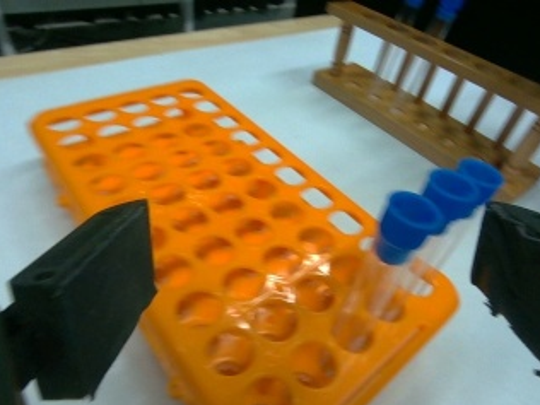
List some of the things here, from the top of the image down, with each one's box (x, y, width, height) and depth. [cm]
test tube with blue cap: [369, 169, 109, 152], 12.3 cm
test tube with blue cap: [332, 191, 112, 161], 10.5 cm

